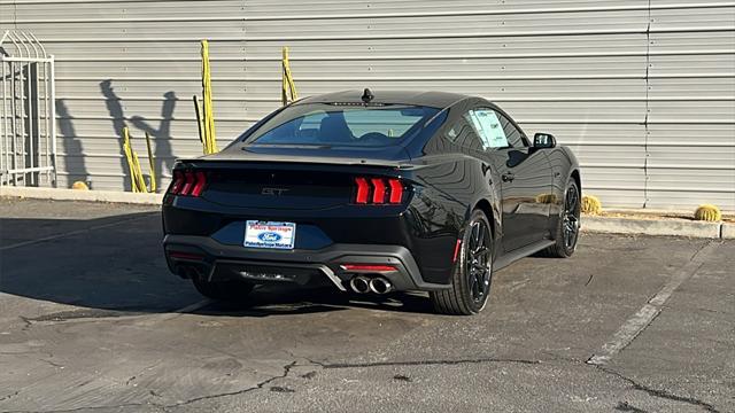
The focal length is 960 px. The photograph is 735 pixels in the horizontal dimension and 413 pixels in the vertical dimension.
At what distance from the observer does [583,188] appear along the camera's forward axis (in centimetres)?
1173

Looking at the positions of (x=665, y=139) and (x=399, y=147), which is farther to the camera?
(x=665, y=139)

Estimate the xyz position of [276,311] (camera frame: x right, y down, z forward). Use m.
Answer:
(-0.63, 0.72, 6.62)

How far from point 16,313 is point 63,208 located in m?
5.68

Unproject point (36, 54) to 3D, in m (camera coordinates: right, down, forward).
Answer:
(-4.94, -2.27, 14.32)

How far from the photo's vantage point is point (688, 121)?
1123 cm

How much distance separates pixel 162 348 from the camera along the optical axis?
570cm

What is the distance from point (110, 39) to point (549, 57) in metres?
6.35

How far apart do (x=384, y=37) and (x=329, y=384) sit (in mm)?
8114

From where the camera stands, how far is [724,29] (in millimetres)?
10953

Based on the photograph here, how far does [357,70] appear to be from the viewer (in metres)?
12.6

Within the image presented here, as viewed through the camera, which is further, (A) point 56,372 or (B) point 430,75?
(B) point 430,75

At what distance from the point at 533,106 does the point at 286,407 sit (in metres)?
7.95

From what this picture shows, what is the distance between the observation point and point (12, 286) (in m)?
7.46

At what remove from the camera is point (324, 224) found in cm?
568

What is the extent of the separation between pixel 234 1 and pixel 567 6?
4.53m

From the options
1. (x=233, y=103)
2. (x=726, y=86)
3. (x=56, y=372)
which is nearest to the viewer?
(x=56, y=372)

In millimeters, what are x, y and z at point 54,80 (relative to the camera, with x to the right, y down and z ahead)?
(-4648, -1868, 14266)

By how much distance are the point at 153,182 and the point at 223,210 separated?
802 centimetres

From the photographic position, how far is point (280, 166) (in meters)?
5.80

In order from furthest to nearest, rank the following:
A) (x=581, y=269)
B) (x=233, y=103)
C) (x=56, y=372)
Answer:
(x=233, y=103), (x=581, y=269), (x=56, y=372)

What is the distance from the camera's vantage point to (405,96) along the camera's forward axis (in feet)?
23.4
